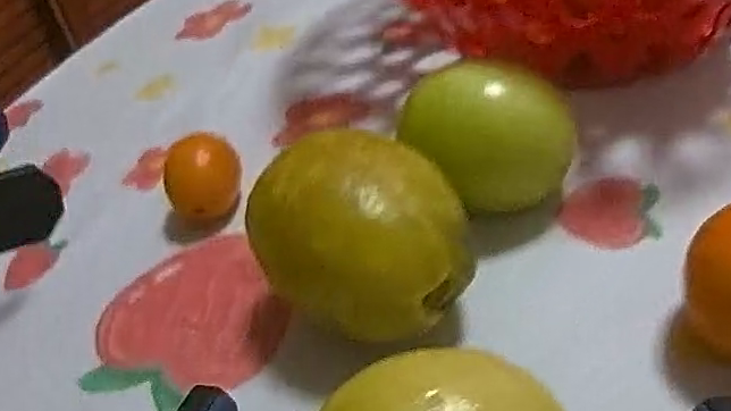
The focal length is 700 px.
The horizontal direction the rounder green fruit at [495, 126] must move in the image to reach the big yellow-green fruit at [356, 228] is left.
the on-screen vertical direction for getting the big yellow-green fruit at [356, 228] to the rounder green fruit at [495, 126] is up
